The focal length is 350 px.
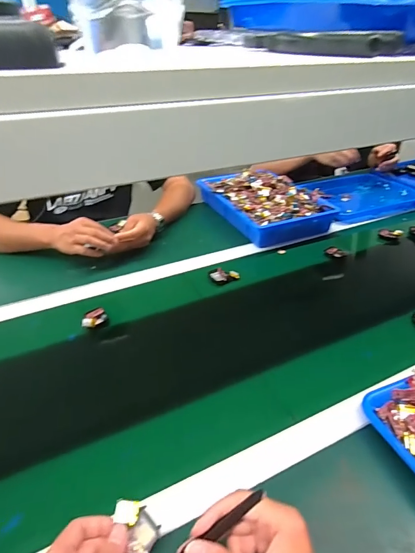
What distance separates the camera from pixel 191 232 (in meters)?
0.936

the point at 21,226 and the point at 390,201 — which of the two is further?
the point at 390,201

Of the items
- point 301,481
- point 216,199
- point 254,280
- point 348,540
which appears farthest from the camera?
point 216,199

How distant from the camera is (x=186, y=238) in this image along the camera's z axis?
2.988ft

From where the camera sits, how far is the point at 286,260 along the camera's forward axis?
81.3cm

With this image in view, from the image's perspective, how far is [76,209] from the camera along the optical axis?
40.92 inches

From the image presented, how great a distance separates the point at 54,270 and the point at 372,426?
692 mm

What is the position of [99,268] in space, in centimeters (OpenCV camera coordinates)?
(-23.6, -1.8, 77.4)

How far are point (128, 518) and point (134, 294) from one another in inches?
16.27

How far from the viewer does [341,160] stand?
104.4cm

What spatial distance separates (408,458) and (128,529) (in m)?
0.317

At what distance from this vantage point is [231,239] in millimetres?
903

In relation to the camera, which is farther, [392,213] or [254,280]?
[392,213]

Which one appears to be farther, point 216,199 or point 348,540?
point 216,199

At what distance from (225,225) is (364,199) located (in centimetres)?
44.3

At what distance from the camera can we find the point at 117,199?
109.2cm

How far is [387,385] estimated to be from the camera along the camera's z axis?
494 millimetres

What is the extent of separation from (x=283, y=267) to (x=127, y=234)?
1.151ft

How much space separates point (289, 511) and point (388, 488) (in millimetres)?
163

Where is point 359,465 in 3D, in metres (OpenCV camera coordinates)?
(0.179, 0.223, 0.417)

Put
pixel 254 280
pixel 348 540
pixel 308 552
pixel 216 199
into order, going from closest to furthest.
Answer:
pixel 308 552 < pixel 348 540 < pixel 254 280 < pixel 216 199

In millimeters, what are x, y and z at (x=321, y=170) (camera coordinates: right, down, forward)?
(478, -445, 1481)

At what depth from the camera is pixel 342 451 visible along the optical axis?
430mm
